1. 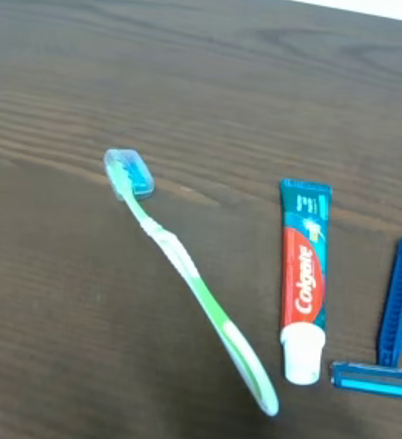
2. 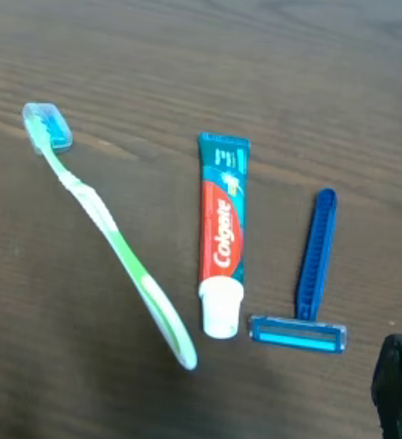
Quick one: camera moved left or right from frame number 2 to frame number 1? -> left
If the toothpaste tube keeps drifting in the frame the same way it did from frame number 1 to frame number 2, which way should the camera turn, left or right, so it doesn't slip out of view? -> left
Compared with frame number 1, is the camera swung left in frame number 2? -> no
